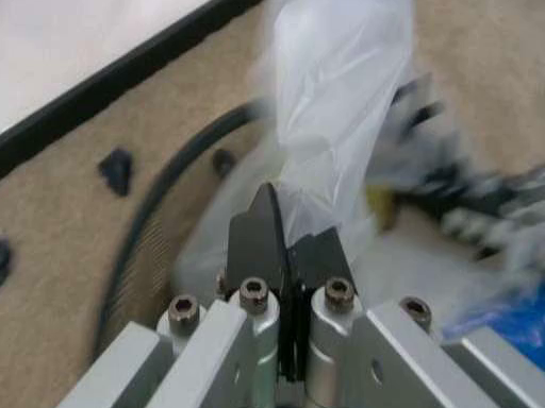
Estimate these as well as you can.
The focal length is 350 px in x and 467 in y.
Relative to the camera, the point at [98, 202] sits at a depth of 45.7 cm.
By my estimate, the baseboard near [55, 122] is 45.4 cm from the camera.
The vector from the baseboard near [55, 122] to the point at [12, 183] has a length of 8.5 cm.
